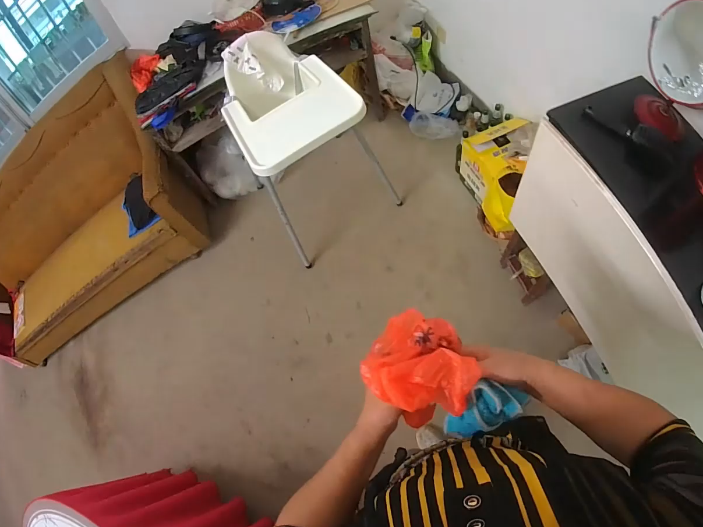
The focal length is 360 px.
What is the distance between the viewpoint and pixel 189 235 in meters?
1.50

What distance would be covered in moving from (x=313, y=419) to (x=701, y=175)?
152.8cm

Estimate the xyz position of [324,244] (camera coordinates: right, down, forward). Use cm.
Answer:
(-12.3, -8.4, 161.9)

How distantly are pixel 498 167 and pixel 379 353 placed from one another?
3.449 feet

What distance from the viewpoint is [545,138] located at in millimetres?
655

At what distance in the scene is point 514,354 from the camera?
398mm

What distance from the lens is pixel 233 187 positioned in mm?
1643

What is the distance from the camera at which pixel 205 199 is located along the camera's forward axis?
168.9 cm

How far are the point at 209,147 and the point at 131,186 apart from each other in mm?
448

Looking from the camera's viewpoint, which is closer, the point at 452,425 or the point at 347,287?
the point at 452,425

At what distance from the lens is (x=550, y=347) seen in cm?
118.7

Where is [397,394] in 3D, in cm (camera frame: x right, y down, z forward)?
(4.6, 14.2, 36.6)

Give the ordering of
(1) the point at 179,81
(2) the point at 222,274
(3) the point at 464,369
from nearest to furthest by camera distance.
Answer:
(3) the point at 464,369 < (1) the point at 179,81 < (2) the point at 222,274

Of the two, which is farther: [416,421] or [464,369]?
[416,421]

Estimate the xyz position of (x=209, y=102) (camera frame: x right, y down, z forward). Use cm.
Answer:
(-64.7, -68.7, 137.2)

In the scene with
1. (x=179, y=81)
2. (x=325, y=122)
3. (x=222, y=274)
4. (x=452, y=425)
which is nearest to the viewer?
(x=452, y=425)

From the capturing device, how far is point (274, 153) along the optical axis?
3.141ft

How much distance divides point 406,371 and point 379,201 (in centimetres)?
131.1

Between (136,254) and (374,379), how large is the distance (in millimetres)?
1485

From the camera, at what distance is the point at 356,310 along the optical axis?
1.47m

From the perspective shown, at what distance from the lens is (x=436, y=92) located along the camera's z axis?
1685 millimetres

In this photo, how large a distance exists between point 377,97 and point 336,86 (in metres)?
0.65

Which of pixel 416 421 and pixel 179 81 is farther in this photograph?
pixel 179 81
